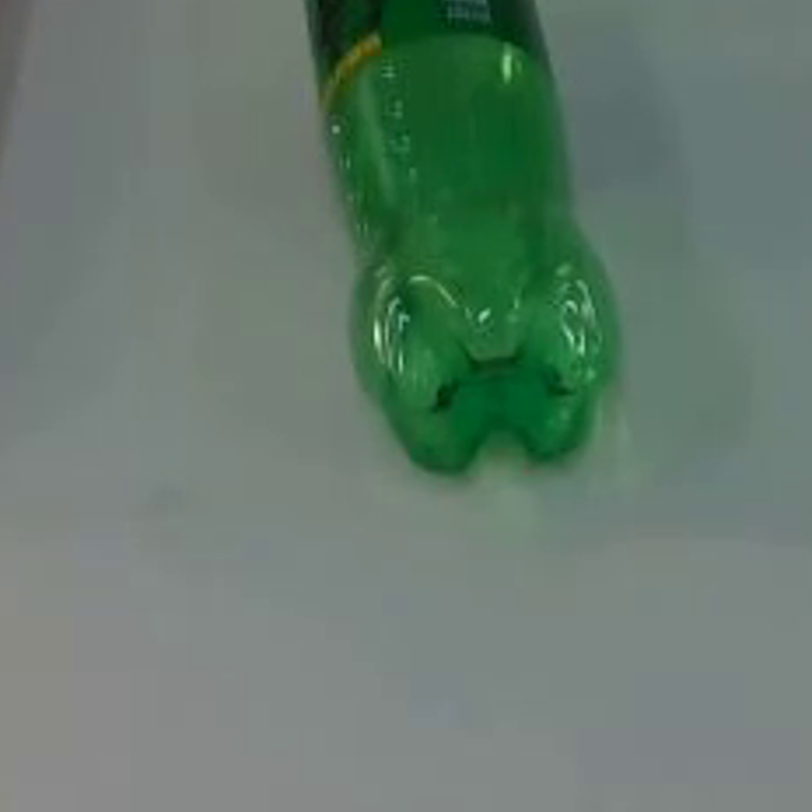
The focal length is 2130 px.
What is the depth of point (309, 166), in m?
0.58
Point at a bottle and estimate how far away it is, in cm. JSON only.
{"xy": [477, 306], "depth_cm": 47.8}
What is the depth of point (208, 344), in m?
0.54
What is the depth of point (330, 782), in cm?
45.5
